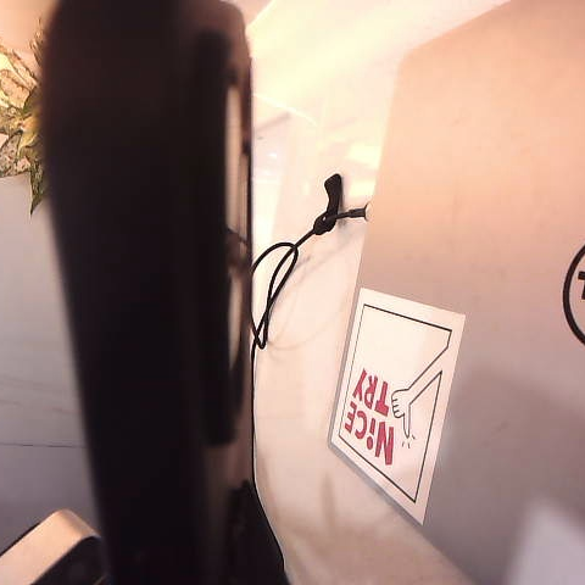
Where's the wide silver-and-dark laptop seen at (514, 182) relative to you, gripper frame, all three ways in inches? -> 4.0 right, then 0.3 up, then 5.6 forward
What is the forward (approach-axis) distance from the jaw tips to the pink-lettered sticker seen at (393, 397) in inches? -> 5.5
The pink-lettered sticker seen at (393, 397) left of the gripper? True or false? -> false
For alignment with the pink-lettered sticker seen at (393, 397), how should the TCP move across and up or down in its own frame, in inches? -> 2.7 right, then 4.0 down
